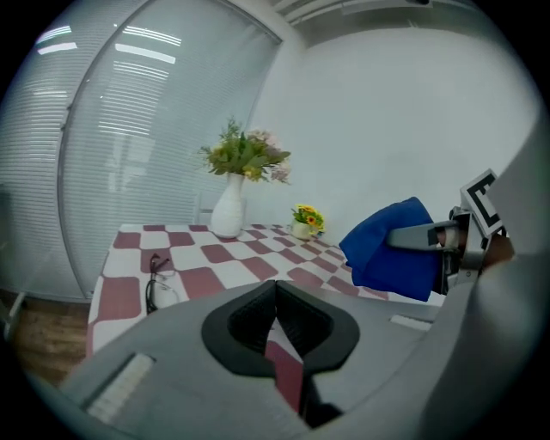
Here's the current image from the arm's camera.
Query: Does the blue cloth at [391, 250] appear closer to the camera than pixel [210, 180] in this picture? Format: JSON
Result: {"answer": true}
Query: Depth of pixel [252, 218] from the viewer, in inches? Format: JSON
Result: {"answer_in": 39.2}
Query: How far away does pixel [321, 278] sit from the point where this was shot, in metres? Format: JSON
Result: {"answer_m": 0.309}
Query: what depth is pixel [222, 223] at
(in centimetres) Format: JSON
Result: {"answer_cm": 37.3}
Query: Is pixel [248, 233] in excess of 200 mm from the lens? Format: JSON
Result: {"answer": true}
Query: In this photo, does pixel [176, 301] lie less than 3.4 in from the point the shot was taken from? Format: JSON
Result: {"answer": false}
